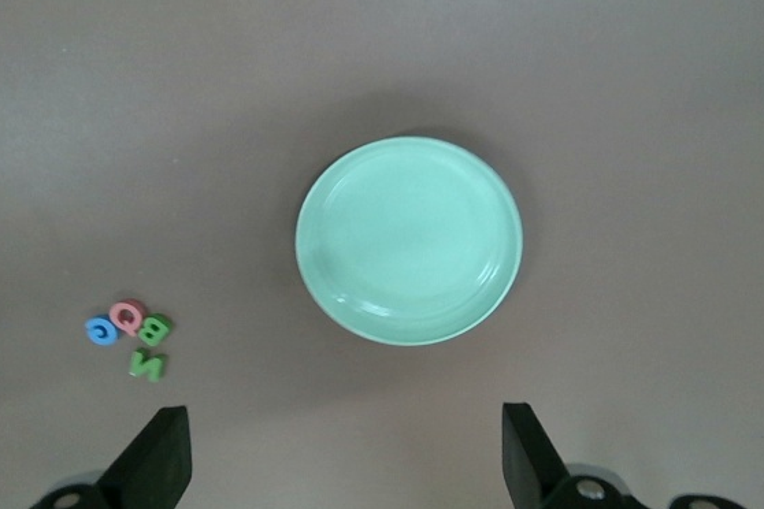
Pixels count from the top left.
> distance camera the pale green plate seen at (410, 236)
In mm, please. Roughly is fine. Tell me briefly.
It's roughly 488 mm from the lens.
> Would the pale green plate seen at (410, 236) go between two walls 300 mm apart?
Yes.
